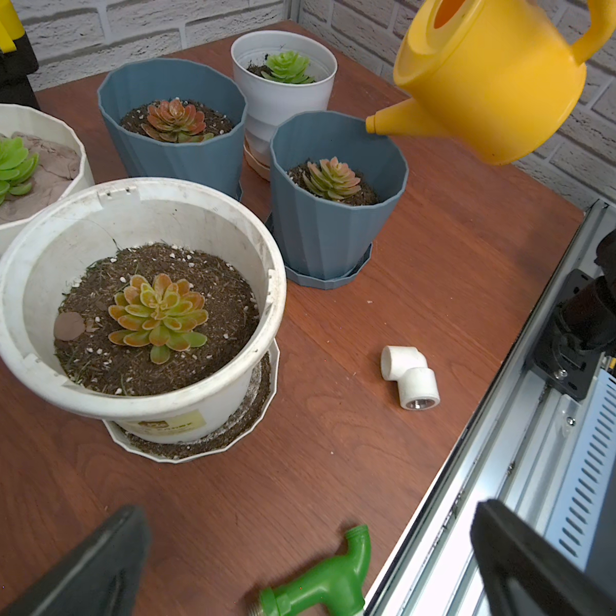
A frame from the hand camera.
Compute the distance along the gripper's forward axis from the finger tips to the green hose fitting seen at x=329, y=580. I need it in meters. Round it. Around 0.08 meters.
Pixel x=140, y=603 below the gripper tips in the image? Yes.
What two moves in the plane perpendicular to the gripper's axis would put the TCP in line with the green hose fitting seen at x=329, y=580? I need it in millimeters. Right by 13 millimeters, then down by 186 millimeters.
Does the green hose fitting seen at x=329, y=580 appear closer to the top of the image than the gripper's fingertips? No.
